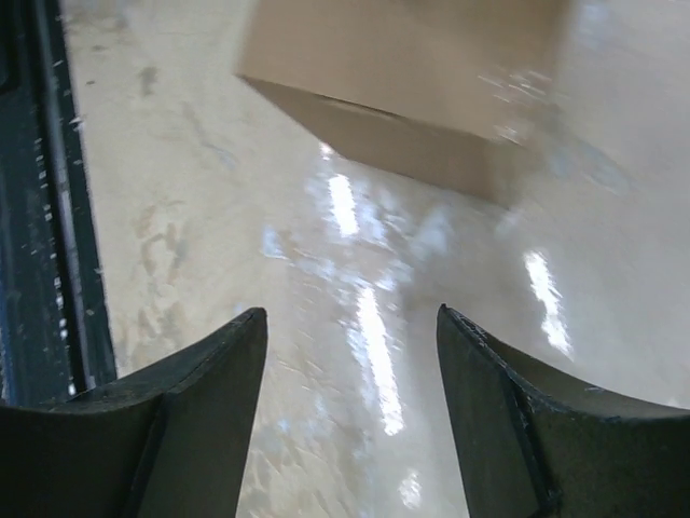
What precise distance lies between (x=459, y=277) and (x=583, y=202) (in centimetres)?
7.2

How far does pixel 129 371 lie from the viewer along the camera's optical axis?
297mm

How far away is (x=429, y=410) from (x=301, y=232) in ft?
0.415

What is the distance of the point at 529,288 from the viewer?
0.709 feet

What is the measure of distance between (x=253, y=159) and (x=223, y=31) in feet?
0.315

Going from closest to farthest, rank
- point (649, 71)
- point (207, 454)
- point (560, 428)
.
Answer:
point (560, 428), point (207, 454), point (649, 71)

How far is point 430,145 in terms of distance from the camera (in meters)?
0.148

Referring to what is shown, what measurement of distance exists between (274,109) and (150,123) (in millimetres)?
102

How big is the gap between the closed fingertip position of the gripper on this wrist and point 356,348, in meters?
0.099

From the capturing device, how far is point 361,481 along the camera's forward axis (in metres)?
0.238

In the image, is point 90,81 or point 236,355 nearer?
point 236,355

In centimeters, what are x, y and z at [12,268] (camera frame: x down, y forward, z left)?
(0.2, 33.3, 27.1)

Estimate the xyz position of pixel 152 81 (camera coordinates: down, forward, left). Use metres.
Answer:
(-0.134, 0.306, 0.147)

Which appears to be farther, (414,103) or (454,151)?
(454,151)

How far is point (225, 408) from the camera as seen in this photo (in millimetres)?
105

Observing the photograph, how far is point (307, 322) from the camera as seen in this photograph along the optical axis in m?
0.255

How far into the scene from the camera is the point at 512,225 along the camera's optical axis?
22.1cm

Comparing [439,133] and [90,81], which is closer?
[439,133]

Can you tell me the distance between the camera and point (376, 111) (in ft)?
0.425

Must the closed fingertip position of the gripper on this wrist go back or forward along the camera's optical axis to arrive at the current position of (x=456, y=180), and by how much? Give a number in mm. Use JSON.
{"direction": "forward", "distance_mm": 50}

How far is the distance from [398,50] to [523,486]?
0.117 meters

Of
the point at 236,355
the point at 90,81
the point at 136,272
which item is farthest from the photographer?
the point at 90,81

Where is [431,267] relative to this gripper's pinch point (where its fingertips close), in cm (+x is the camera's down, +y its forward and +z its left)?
(-1.7, 8.4, -4.4)

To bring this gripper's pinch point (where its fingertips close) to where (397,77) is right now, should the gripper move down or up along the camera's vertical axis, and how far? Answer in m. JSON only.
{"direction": "up", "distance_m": 0.074}

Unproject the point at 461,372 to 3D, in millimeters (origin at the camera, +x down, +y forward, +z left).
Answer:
(29, 115, -29)

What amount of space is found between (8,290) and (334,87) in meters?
0.343

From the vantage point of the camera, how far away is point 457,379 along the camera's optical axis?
11.9cm
